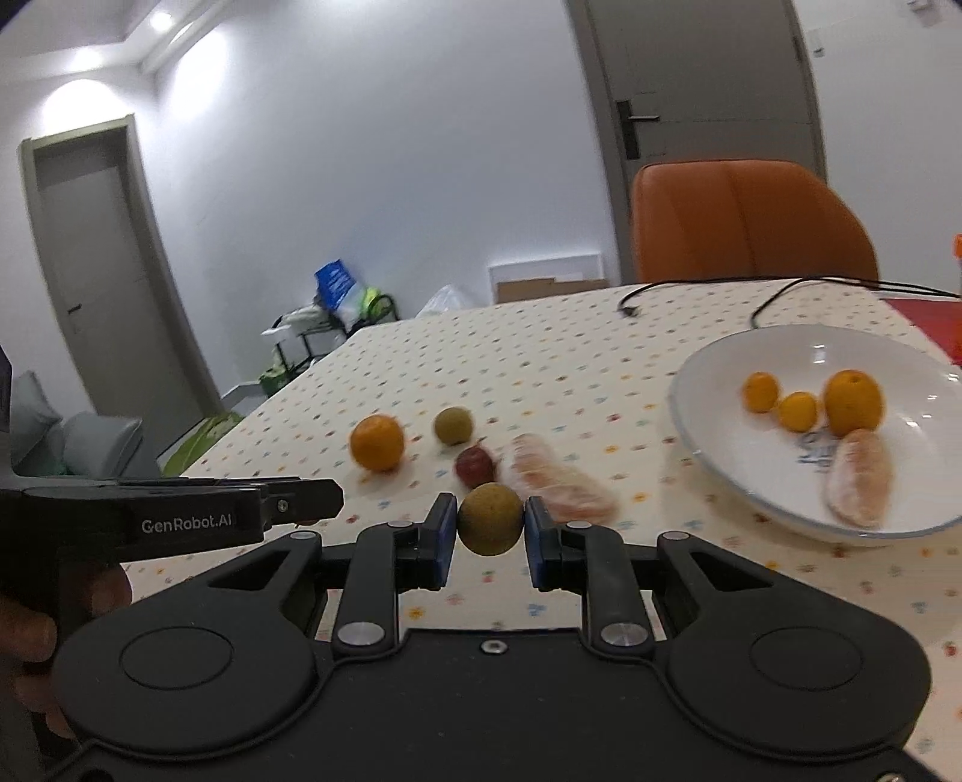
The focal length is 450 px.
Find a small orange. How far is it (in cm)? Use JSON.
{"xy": [379, 435], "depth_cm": 28.6}
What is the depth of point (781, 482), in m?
0.20
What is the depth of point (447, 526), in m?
0.11
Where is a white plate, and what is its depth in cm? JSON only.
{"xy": [780, 468], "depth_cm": 20.5}
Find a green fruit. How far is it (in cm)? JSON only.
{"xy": [489, 517], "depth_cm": 12.1}
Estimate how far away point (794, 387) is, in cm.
25.5
